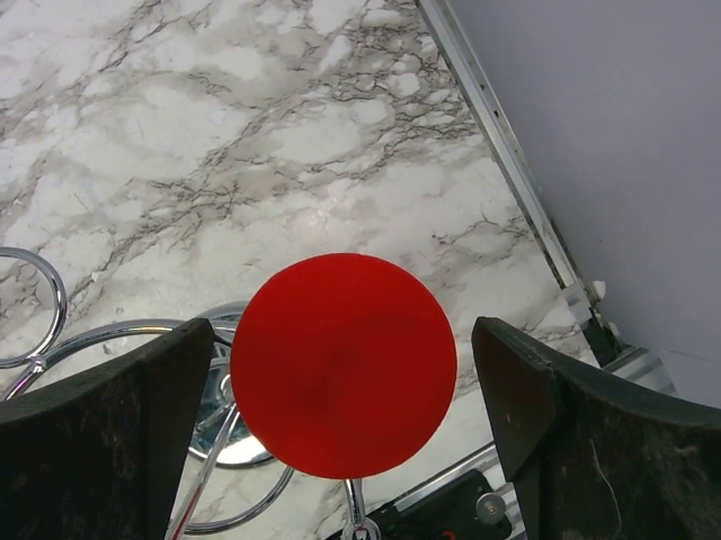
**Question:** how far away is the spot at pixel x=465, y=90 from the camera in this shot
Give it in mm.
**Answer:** 429 mm

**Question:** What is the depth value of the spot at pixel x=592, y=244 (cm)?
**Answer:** 43.5 cm

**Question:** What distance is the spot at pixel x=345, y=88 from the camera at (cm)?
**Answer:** 40.8 cm

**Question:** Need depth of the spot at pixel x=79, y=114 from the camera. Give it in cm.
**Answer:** 38.5 cm

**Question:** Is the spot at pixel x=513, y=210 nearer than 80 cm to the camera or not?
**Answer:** yes

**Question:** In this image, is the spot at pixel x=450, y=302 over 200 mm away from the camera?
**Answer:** yes

